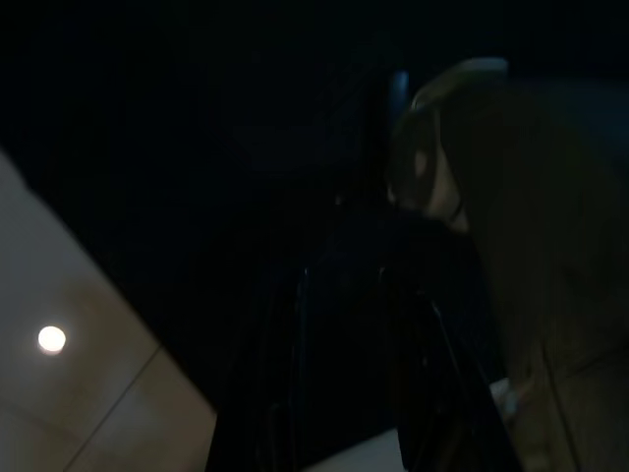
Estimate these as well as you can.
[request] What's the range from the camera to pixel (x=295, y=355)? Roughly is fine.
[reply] approx. 8 cm
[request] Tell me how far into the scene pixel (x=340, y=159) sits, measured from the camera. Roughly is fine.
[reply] approx. 61 cm
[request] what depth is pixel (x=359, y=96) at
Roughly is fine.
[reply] approx. 58 cm
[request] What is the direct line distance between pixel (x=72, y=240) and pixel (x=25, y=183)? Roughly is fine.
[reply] approx. 10 cm
